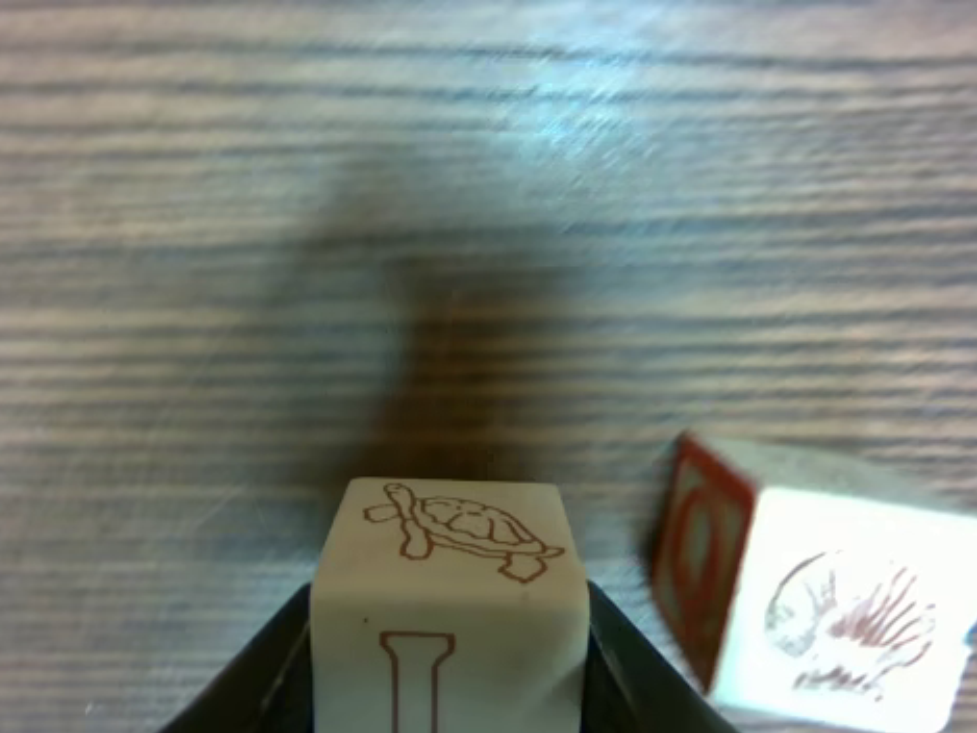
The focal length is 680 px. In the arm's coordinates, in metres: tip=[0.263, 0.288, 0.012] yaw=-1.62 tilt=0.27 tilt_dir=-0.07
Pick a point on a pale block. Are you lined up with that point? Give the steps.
Pale block: at (448, 607)
Going straight down, the gripper lands at: (444, 619)
Error right in the picture: about 0.000 m
Error up in the picture: about 0.011 m
Picture right, in the arm's axes = (cos(yaw), sin(yaw)) = (cos(-1.62), sin(-1.62)) = (-0.049, -0.999)
Picture up, in the arm's axes = (-sin(yaw), cos(yaw)) = (0.999, -0.049)
Move = error right * picture right + error up * picture up = 0.000 * (-0.049, -0.999) + 0.011 * (0.999, -0.049) = (0.011, -0.001) m
New position = tip + move = (0.263, 0.288) + (0.011, -0.001) = (0.274, 0.287) m
Distance to move = sqrt(0.011^2 + (-0.001)^2) = 0.011 m
Lined up (within 0.02 m)? 0.011 < 0.02, so yes
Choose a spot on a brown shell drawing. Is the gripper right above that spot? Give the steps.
Brown shell drawing: at (853, 623)
Going straight down, the gripper lands at: (444, 619)
Error right in the picture: about 0.050 m
Error up in the picture: about 0.005 m
Picture right, in the arm's axes = (cos(yaw), sin(yaw)) = (cos(-1.62), sin(-1.62)) = (-0.049, -0.999)
Picture up, in the arm's axes = (-sin(yaw), cos(yaw)) = (0.999, -0.049)
Move = error right * picture right + error up * picture up = 0.050 * (-0.049, -0.999) + 0.005 * (0.999, -0.049) = (0.003, -0.050) m
New position = tip + move = (0.263, 0.288) + (0.003, -0.050) = (0.266, 0.238) m
Distance to move = sqrt(0.003^2 + (-0.050)^2) = 0.050 m
Lined up (within 0.02 m)? 0.050 >= 0.02, so no
